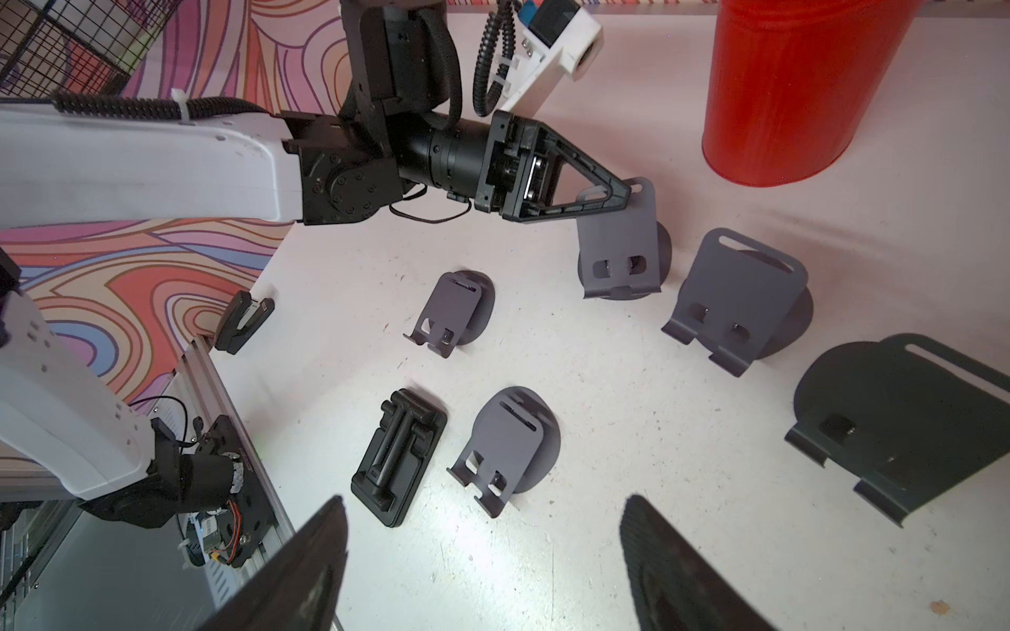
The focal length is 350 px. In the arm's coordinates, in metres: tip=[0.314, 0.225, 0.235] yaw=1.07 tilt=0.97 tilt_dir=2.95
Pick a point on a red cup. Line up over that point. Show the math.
Red cup: pixel (801, 56)
Where the gripper would land: (604, 501)
Error right in the picture ≈ 0.162 m
Error up in the picture ≈ 0.229 m
Picture right, in the arm's axes = (cos(yaw), sin(yaw)) = (cos(1.07), sin(1.07)) = (0.480, 0.877)
Picture up, in the arm's axes = (-sin(yaw), cos(yaw)) = (-0.877, 0.480)
Move = error right · picture right + error up · picture up = 0.162 · (0.480, 0.877) + 0.229 · (-0.877, 0.480) = (-0.123, 0.252) m
Target = tip + move = (0.314, 0.225) + (-0.123, 0.252) = (0.191, 0.477) m
Length of the move = √((-0.123)² + 0.252²) = 0.280 m
Lined up before moving (within 0.02 m)? 0.280 ≥ 0.02, so no
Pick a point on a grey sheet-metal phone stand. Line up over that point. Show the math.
Grey sheet-metal phone stand: pixel (745, 303)
Where the gripper would land: (604, 501)
Error right in the picture ≈ 0.113 m
Error up in the picture ≈ 0.111 m
Picture right, in the arm's axes = (cos(yaw), sin(yaw)) = (cos(1.07), sin(1.07)) = (0.480, 0.877)
Picture up, in the arm's axes = (-sin(yaw), cos(yaw)) = (-0.877, 0.480)
Move = error right · picture right + error up · picture up = 0.113 · (0.480, 0.877) + 0.111 · (-0.877, 0.480) = (-0.043, 0.152) m
Target = tip + move = (0.314, 0.225) + (-0.043, 0.152) = (0.271, 0.377) m
Length of the move = √((-0.043)² + 0.152²) = 0.158 m
Lined up before moving (within 0.02 m)? 0.158 ≥ 0.02, so no
